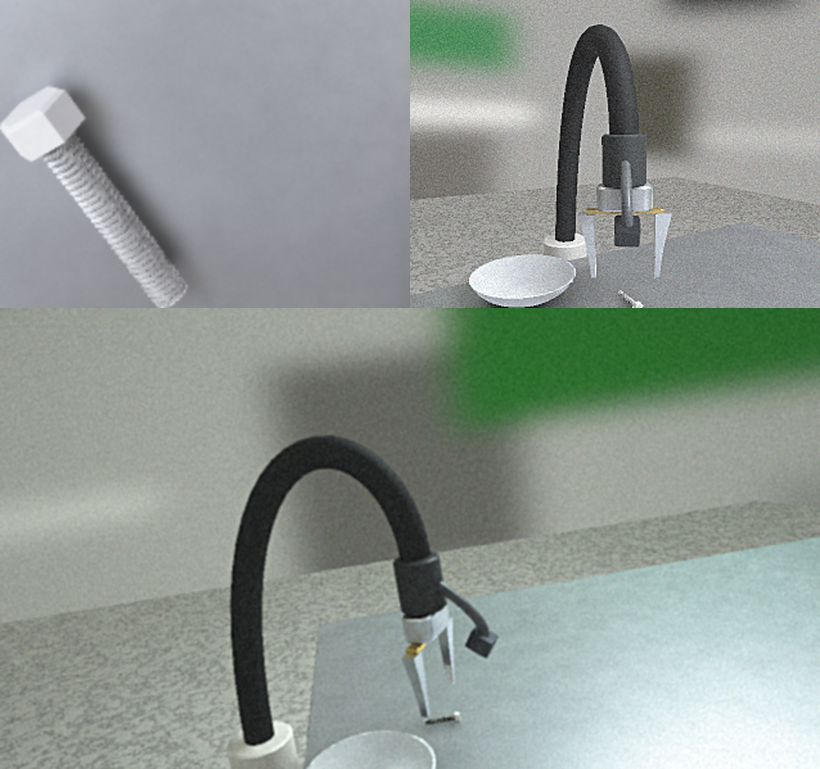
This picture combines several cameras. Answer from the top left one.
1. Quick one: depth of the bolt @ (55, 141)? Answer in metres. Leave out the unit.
0.118
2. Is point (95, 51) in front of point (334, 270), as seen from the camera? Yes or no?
Yes.
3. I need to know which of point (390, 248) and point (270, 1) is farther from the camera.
point (390, 248)
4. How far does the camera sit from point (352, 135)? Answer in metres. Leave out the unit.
0.135
